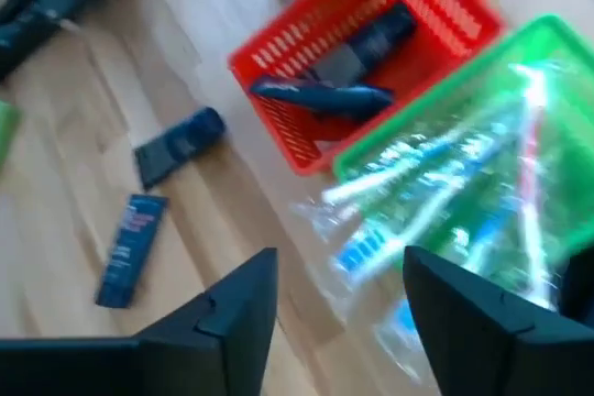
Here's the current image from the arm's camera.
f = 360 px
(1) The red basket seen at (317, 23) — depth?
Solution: The estimated depth of the red basket from the camera is 10.7 inches.
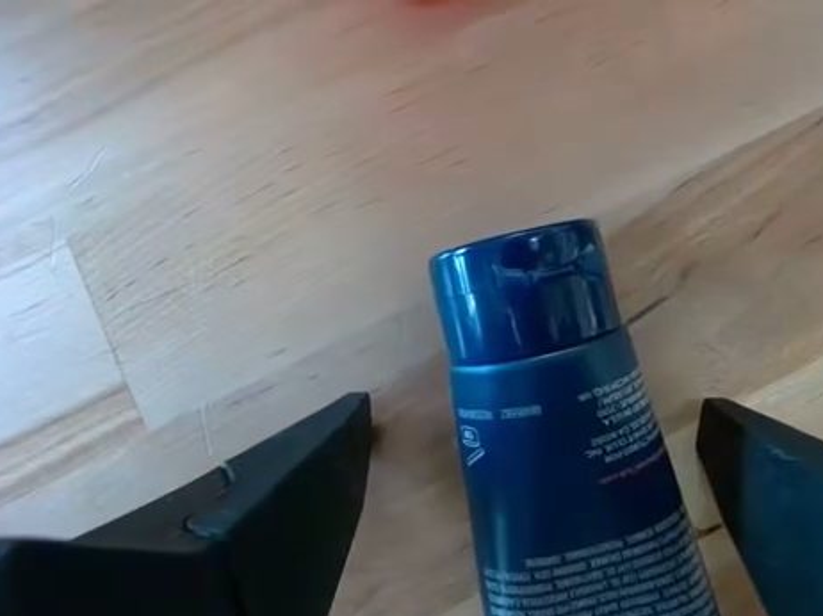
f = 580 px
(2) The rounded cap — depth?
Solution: The estimated depth of the rounded cap from the camera is 3.4 inches.
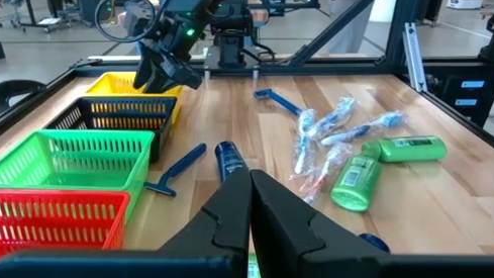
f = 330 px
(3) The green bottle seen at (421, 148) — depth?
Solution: The estimated depth of the green bottle seen at (421, 148) from the camera is 16.1 inches.
